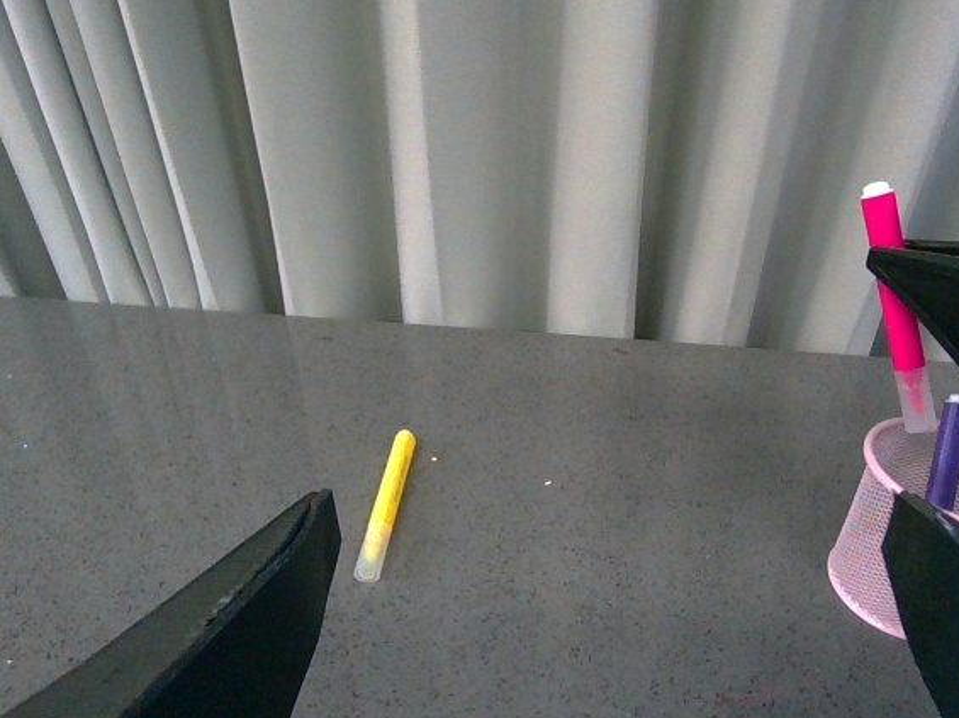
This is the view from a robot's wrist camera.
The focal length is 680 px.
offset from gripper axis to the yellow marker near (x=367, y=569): Left 114 millimeters, down 234 millimeters.
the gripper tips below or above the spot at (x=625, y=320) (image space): Below.
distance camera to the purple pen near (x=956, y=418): 368 millimeters.
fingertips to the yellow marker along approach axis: 217 millimeters.
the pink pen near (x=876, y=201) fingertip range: 265 millimeters.
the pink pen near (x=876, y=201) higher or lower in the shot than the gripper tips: Higher.
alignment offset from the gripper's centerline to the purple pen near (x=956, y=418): Right 218 millimeters, down 134 millimeters.
